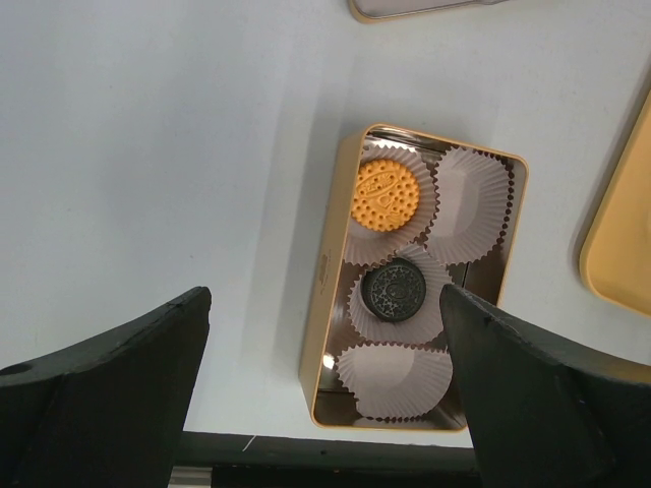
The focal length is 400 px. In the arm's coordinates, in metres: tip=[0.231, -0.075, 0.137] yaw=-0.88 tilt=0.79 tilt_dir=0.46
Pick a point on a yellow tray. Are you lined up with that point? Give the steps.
Yellow tray: at (615, 253)
Going straight down, the gripper lands at: (285, 250)
Error right in the image: about 0.282 m
Error up in the image: about -0.012 m
Image right, in the arm's axes = (cos(yaw), sin(yaw)) = (cos(-0.88), sin(-0.88)) = (0.637, -0.771)
Image up, in the arm's axes = (-sin(yaw), cos(yaw)) = (0.771, 0.637)
Move = error right * image right + error up * image up = 0.282 * (0.637, -0.771) + (-0.012) * (0.771, 0.637) = (0.170, -0.225) m
New position = tip + move = (0.231, -0.075) + (0.170, -0.225) = (0.401, -0.300) m
Length of the move = sqrt(0.170^2 + (-0.225)^2) = 0.282 m
Lined up (within 0.02 m)? 0.282 >= 0.02, so no
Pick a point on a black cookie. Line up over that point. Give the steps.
Black cookie: at (394, 289)
Going straight down, the gripper lands at: (285, 250)
Error right in the image: about 0.075 m
Error up in the image: about -0.028 m
Image right, in the arm's axes = (cos(yaw), sin(yaw)) = (cos(-0.88), sin(-0.88)) = (0.637, -0.771)
Image up, in the arm's axes = (-sin(yaw), cos(yaw)) = (0.771, 0.637)
Move = error right * image right + error up * image up = 0.075 * (0.637, -0.771) + (-0.028) * (0.771, 0.637) = (0.026, -0.076) m
New position = tip + move = (0.231, -0.075) + (0.026, -0.076) = (0.257, -0.151) m
Length of the move = sqrt(0.026^2 + (-0.076)^2) = 0.080 m
Lined up already (within 0.02 m)? 0.080 >= 0.02, so no
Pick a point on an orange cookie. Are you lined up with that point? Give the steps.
Orange cookie: at (388, 192)
Going straight down, the gripper lands at: (285, 250)
Error right in the image: about 0.066 m
Error up in the image: about 0.039 m
Image right, in the arm's axes = (cos(yaw), sin(yaw)) = (cos(-0.88), sin(-0.88)) = (0.637, -0.771)
Image up, in the arm's axes = (-sin(yaw), cos(yaw)) = (0.771, 0.637)
Move = error right * image right + error up * image up = 0.066 * (0.637, -0.771) + 0.039 * (0.771, 0.637) = (0.072, -0.026) m
New position = tip + move = (0.231, -0.075) + (0.072, -0.026) = (0.303, -0.101) m
Length of the move = sqrt(0.072^2 + (-0.026)^2) = 0.077 m
Lined up (within 0.02 m)? 0.077 >= 0.02, so no
